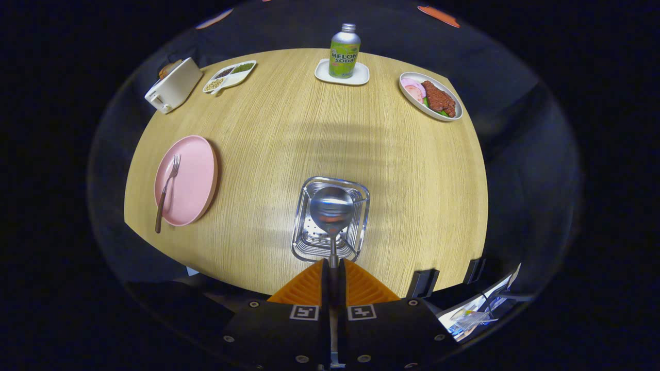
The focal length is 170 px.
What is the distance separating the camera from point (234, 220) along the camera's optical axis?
0.269m

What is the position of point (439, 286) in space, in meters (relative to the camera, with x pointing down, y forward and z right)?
(0.240, 0.262, 0.234)

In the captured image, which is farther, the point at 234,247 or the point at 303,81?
the point at 303,81

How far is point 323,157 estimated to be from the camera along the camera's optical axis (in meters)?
0.293

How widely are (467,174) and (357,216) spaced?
0.292 m

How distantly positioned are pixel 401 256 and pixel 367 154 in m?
0.225

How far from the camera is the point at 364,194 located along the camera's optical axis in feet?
0.916

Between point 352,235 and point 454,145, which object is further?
point 454,145

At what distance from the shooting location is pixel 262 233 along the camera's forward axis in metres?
0.269

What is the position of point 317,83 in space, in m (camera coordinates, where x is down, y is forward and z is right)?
(-0.301, 0.325, -0.041)

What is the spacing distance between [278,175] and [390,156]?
209 mm

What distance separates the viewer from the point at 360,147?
0.300 m

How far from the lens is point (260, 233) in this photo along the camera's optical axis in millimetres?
269

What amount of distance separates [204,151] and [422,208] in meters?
0.456

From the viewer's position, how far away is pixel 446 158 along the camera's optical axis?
1.003 ft

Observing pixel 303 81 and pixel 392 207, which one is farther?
pixel 303 81

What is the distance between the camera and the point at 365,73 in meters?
0.333
